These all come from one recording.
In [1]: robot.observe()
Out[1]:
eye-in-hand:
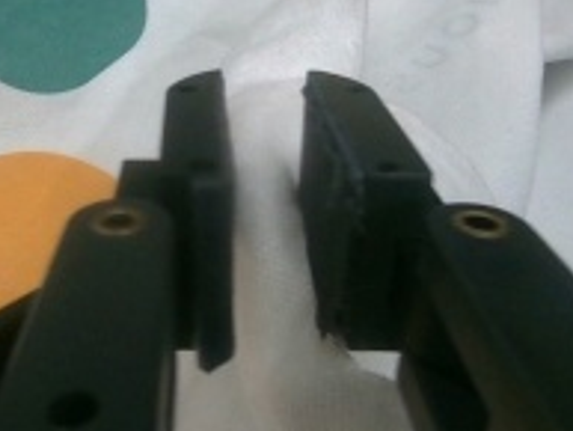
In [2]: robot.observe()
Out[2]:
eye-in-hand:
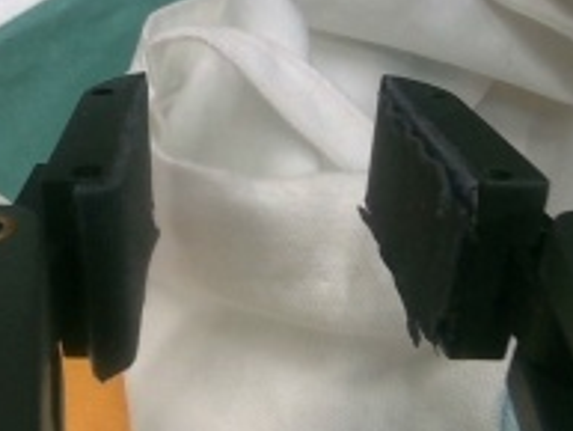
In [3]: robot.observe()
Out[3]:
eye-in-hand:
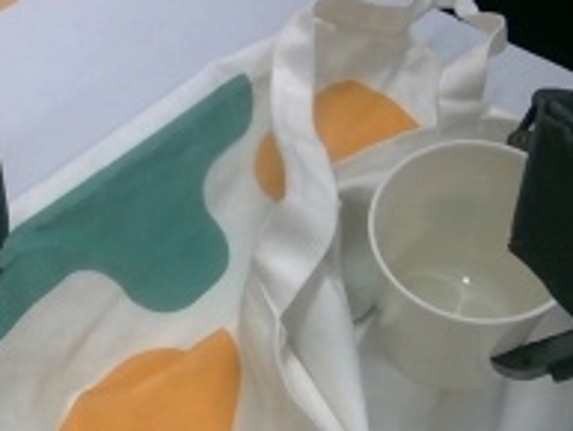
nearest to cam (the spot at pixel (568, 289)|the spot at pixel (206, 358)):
the spot at pixel (568, 289)
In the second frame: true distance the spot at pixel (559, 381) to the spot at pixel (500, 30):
17.8 cm
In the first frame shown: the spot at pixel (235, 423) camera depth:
13.4 cm
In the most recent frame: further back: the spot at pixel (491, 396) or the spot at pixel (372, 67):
the spot at pixel (372, 67)
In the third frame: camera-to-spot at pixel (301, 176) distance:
25.8 cm
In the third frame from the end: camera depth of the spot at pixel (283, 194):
11.3 cm
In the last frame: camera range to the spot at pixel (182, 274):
31.0 cm
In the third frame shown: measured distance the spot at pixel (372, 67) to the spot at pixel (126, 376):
24.0 cm
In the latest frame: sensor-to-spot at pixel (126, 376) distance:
27.2 cm
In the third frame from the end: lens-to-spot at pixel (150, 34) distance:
17.7 cm
